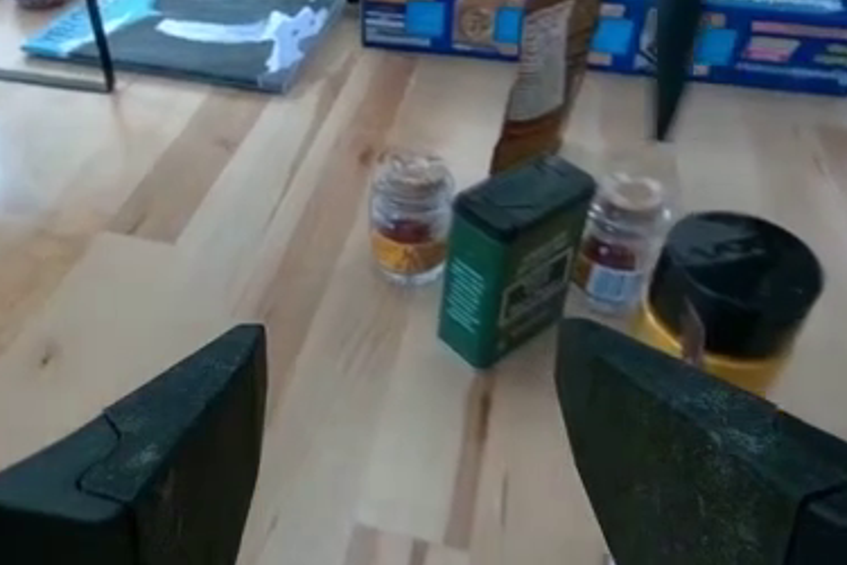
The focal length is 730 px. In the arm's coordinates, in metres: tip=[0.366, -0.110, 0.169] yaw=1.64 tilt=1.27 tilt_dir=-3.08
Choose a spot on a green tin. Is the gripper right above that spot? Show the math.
Green tin: pixel (516, 256)
Where the gripper would land: below the picture
Gap right in the picture ≈ 0.060 m
Gap up in the picture ≈ 0.144 m
Picture right, in the arm's axes = (cos(yaw), sin(yaw)) = (cos(1.64), sin(1.64)) = (-0.069, 0.998)
Picture up, in the arm's axes = (-sin(yaw), cos(yaw)) = (-0.998, -0.069)
Move = gap right × picture right + gap up × picture up = 0.060 × (-0.069, 0.998) + 0.144 × (-0.998, -0.069) = (-0.148, 0.050) m
Goal = tip + move = (0.366, -0.110) + (-0.148, 0.050) = (0.218, -0.060) m
Distance to move = √((-0.148)² + 0.050²) = 0.156 m
Lined up (within 0.02 m)? 0.156 ≥ 0.02, so no
